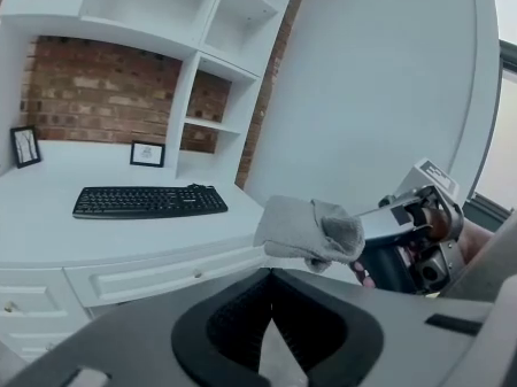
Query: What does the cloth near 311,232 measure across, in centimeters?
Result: 8.9 cm.
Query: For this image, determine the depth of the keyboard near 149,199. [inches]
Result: 18.1 in.
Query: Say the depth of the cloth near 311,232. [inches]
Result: 5.5 in.
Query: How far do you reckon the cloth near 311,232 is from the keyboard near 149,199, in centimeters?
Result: 50.1 cm.
